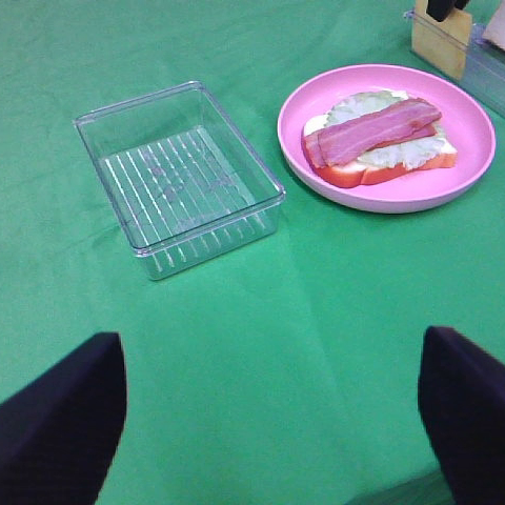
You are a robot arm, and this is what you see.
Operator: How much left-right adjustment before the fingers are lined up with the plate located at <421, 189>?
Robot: 14.9 cm right
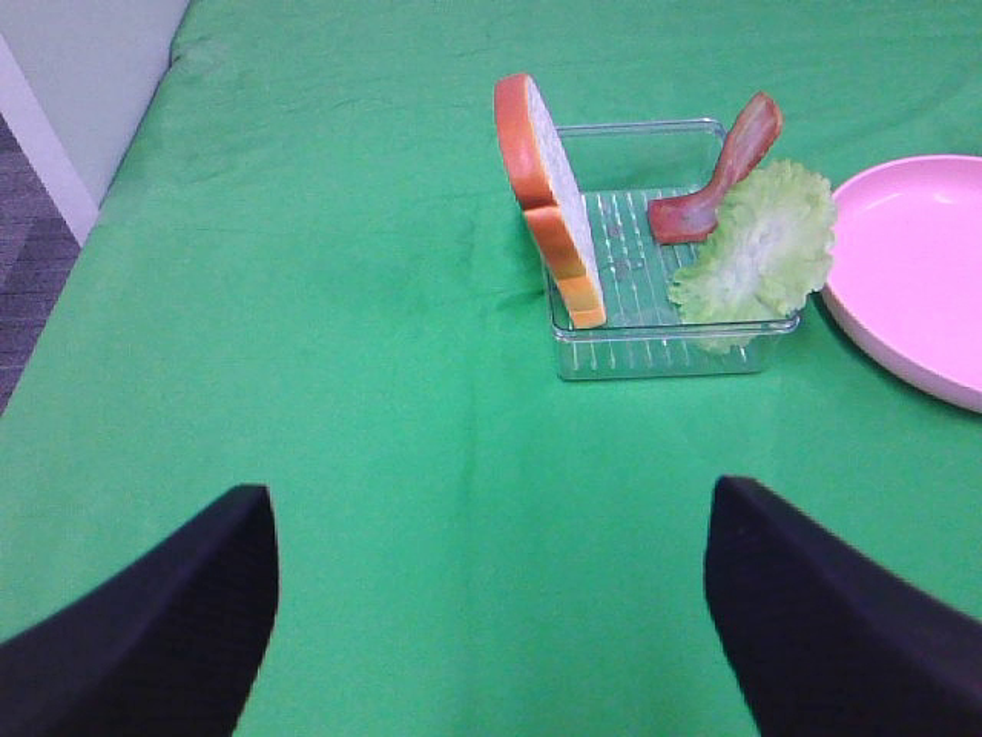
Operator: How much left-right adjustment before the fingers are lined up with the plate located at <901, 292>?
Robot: 25.8 cm right
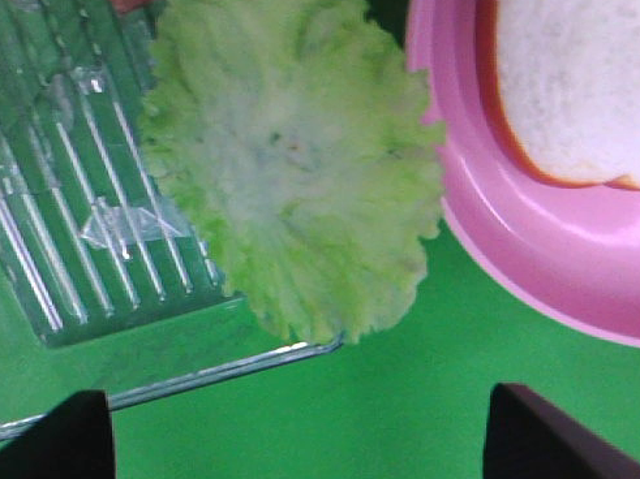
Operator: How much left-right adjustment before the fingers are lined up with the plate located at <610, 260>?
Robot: 11.4 cm right
